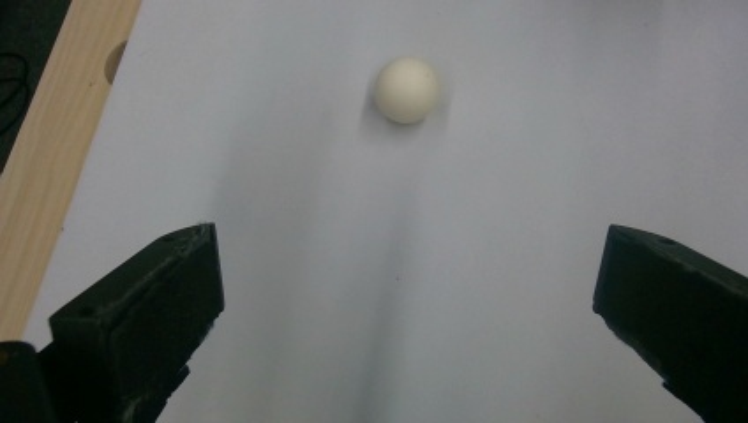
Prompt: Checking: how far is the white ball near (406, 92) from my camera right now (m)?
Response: 0.225 metres

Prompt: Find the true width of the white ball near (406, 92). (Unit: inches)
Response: 1.5 inches

